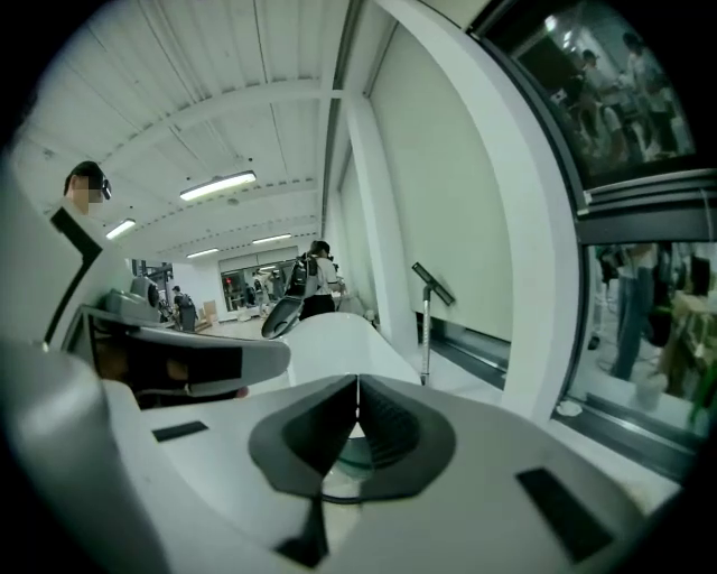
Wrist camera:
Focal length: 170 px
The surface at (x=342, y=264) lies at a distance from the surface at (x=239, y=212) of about 2.8 m.
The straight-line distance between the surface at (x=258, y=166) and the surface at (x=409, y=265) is 2.8 m.
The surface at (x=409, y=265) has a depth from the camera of 1.1 m.
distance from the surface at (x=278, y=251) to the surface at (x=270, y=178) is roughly 3.3 m
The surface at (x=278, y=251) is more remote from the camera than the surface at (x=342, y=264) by 2.5 m.
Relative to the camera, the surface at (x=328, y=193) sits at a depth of 2.9 m.
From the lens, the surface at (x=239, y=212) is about 3.3 m away.
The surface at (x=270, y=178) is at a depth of 2.5 m.
